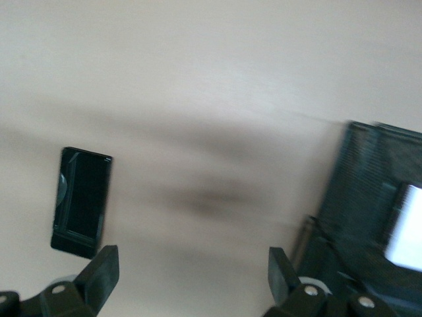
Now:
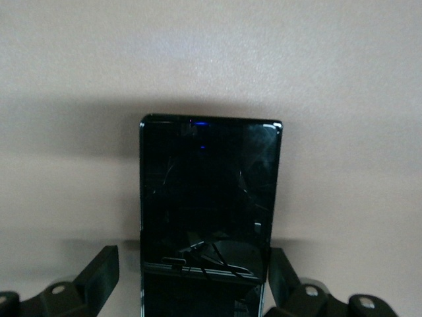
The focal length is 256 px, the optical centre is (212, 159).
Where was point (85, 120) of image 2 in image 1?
[43, 144]
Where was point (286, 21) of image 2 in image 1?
[116, 122]
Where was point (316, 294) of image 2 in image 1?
on the gripper
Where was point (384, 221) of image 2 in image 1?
[154, 205]
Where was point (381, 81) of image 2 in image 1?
[151, 149]
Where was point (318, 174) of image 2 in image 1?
[127, 180]
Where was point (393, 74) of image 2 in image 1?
[156, 147]
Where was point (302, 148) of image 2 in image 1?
[121, 169]
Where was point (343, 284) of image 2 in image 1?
[137, 230]
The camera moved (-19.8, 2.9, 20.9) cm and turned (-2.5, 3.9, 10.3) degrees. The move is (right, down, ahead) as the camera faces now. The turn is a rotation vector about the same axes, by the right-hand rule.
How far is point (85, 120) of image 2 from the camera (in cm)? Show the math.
Match in image 1: (43, 144)
Lens distortion: small
Without the rotation = (43, 144) rotated by (2.5, -3.9, -10.3) degrees = (16, 165)
Parallax in x = 16 - 85 = -69 px
Pixels from centre = 16 - 212 = -196 px
Depth = (focal length · move right - pixels from centre · move ahead) / parallax = (256 · (-19.8) - (-196) · 20.9) / (-69) = (-5068.8 - (-4096.4)) / (-69) = -972.4 / (-69) = 14.1 cm
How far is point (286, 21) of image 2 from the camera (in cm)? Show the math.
Match in image 1: (116, 122)
Lens distortion: small
Without the rotation = (116, 122) rotated by (2.5, -3.9, -10.3) degrees = (89, 129)
Parallax in x = 89 - 286 = -197 px
Pixels from centre = 89 - 212 = -123 px
Depth = (focal length · move right - pixels from centre · move ahead) / parallax = (256 · (-19.8) - (-123) · 20.9) / (-197) = (-5068.8 - (-2570.7)) / (-197) = -2498.1 / (-197) = 12.7 cm
